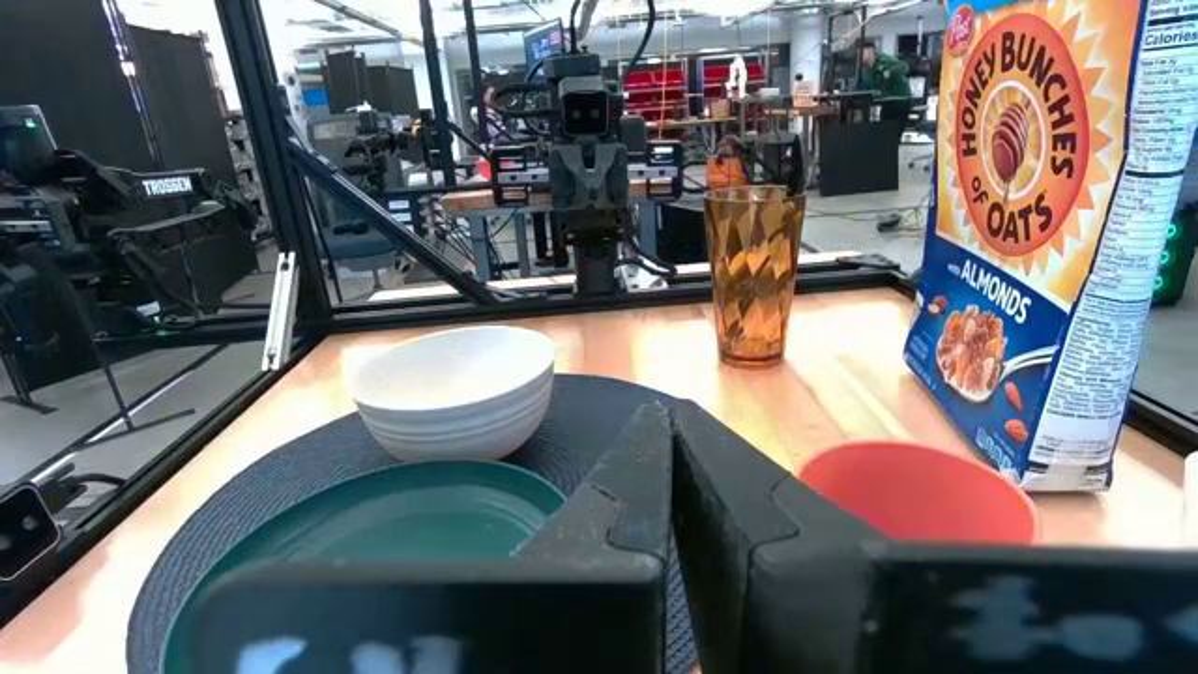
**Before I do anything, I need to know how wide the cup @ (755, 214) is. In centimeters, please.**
Approximately 7.3cm.

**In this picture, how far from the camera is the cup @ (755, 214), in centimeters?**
51.1cm.

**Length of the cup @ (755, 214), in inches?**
My estimate is 6.5in.

